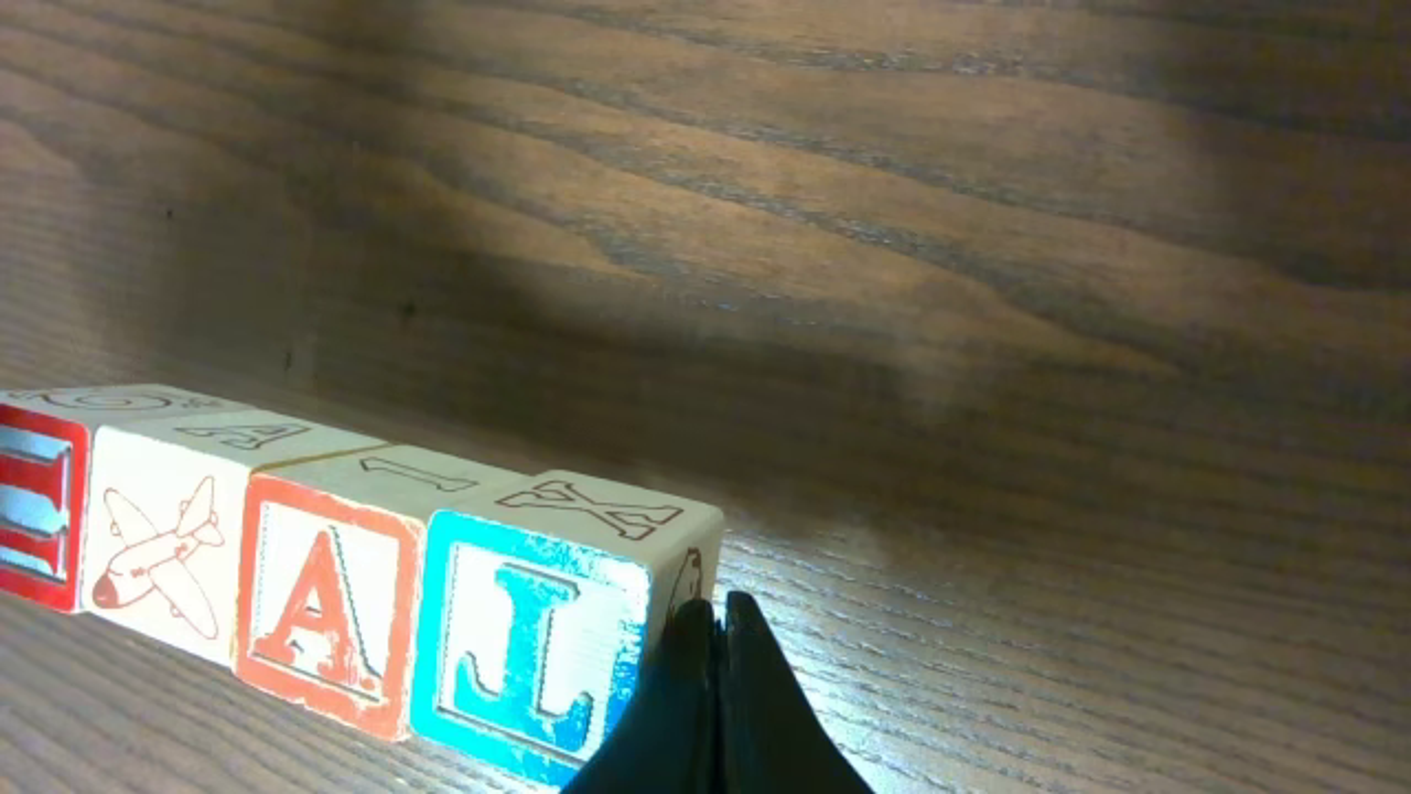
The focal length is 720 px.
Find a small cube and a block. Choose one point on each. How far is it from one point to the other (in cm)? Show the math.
Small cube: pixel (173, 464), depth ~ 9.9 cm
Block: pixel (569, 554), depth ~ 8.2 cm
Offset in the image plane ~ 5.9 cm
Depth offset = 9.9 - 8.2 = 1.7 cm
Total distance = sqrt(offset in the image plane**2 + depth offset**2) = sqrt(5.9**2 + 1.7**2) = 6.1 cm
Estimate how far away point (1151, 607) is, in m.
0.124
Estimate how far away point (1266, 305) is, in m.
0.123
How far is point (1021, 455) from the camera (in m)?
0.132
